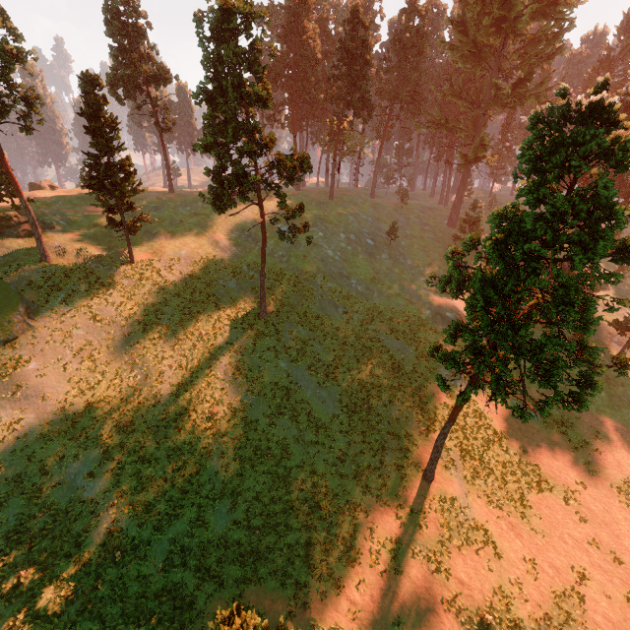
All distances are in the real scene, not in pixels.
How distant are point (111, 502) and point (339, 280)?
30.8m

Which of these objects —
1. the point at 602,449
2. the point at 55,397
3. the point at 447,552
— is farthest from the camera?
the point at 602,449

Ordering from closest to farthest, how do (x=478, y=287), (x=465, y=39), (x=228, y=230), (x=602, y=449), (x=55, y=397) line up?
(x=478, y=287)
(x=55, y=397)
(x=602, y=449)
(x=228, y=230)
(x=465, y=39)

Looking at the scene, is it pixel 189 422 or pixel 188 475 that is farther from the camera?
pixel 189 422

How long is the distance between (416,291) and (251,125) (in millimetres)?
27854

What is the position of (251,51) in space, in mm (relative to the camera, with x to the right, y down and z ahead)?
(-4365, -18103, 21656)

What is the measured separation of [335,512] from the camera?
21.9 metres

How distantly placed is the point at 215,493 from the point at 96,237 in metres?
31.8

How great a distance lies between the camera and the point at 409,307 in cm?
3897

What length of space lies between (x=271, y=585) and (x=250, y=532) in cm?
306

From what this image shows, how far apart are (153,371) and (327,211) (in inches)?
1398

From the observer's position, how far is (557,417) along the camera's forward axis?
2967 centimetres

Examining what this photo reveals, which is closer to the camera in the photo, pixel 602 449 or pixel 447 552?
pixel 447 552

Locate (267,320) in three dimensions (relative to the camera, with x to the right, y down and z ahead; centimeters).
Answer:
(-495, 56, 3266)

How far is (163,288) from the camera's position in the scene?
3225cm

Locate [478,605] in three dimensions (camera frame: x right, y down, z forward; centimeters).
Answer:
(951, 1688, 1828)

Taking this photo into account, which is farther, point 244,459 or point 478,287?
point 244,459

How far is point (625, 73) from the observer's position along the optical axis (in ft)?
187

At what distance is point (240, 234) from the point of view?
42.0 meters

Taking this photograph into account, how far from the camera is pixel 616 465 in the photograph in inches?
1028

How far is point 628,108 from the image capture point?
3981 cm

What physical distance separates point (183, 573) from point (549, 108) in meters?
28.6

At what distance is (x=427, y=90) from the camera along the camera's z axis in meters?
65.6
